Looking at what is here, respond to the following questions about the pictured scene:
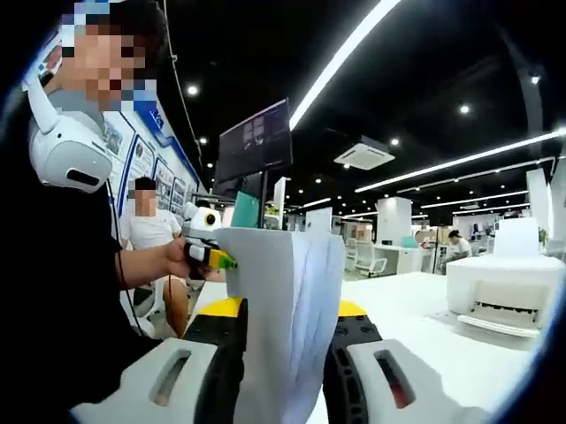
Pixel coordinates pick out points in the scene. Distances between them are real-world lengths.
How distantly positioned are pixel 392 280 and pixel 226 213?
151.8 centimetres

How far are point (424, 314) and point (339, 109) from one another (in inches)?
115.01

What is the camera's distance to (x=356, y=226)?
5.358 m

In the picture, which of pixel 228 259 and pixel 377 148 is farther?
pixel 377 148

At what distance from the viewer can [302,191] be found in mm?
5567

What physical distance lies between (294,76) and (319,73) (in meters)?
0.593

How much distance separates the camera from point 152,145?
77.59 inches

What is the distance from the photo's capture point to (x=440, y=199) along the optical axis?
4.793 m

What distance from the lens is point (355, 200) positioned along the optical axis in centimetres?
557.5

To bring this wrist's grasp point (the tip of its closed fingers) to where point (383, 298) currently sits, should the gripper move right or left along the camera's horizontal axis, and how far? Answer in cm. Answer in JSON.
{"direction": "right", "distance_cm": 33.6}

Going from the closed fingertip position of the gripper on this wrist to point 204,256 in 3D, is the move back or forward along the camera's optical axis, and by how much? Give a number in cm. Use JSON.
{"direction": "forward", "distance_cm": 16.1}

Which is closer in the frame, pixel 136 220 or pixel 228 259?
pixel 228 259

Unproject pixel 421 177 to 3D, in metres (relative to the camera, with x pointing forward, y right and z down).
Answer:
(4.164, 3.984, -1.054)

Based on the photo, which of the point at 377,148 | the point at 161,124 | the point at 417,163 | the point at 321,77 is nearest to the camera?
the point at 321,77

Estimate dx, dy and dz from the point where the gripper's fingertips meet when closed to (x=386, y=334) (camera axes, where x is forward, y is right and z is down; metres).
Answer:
(0.162, 0.212, 0.200)

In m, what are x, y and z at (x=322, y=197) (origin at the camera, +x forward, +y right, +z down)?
(5.464, 1.200, -0.518)

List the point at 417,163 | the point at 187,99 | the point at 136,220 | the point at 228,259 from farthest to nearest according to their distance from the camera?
the point at 417,163 > the point at 187,99 > the point at 136,220 > the point at 228,259

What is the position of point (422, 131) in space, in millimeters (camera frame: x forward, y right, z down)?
(2385, 2517, -1504)

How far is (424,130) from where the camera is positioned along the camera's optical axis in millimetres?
2345

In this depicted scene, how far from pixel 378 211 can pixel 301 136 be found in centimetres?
373.0

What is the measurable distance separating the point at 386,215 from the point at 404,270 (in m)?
2.901

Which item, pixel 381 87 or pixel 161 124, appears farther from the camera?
pixel 161 124

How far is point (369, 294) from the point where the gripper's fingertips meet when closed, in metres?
0.594

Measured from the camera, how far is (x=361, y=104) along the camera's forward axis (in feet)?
7.426

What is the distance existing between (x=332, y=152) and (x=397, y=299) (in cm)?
373.8

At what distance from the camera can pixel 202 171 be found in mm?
5180

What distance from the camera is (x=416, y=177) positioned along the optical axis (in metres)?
4.190
